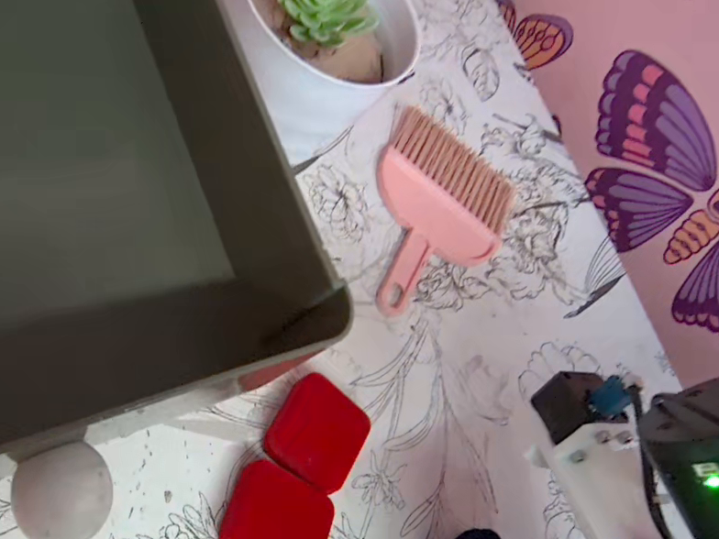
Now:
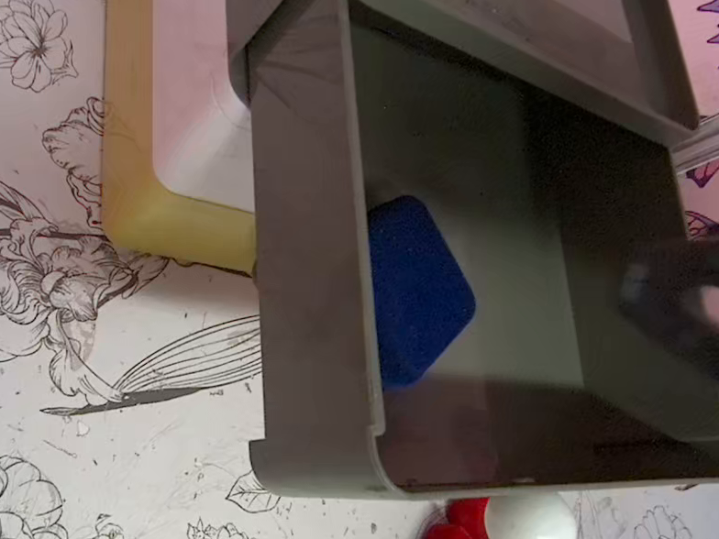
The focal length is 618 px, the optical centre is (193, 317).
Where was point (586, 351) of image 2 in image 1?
[222, 235]
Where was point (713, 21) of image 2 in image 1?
out of view
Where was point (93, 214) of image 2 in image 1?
out of view
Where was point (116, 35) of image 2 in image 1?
out of view
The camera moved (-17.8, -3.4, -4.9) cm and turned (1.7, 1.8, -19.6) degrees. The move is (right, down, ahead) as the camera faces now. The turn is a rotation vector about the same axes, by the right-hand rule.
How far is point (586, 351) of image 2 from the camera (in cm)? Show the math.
In image 1: (222, 235)
Lens distortion: small
Without the rotation = (222, 235) rotated by (-1.7, -1.8, 19.6) degrees = (225, 264)
Shift in x = 225 - 586 = -361 px
Pixels from centre = 225 - 193 = 32 px
Depth = (focal length · move right - pixels from centre · move ahead) / shift = (618 · (-17.8) - 32 · (-4.9)) / (-361) = (-11000.4 - (-156.8)) / (-361) = -10843.6 / (-361) = 30.0 cm
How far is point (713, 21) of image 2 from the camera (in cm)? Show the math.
In image 1: out of view, so can't triangulate
Depth ≈ 62.0 cm
